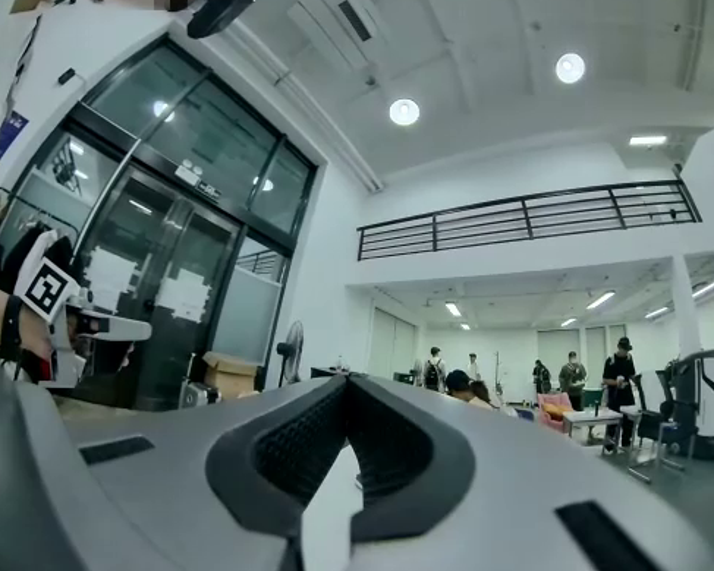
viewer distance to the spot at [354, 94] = 3.245 m
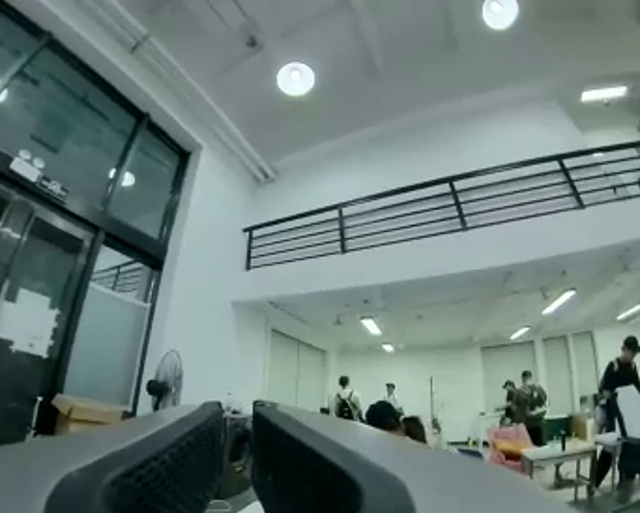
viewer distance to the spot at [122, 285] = 2.479 m
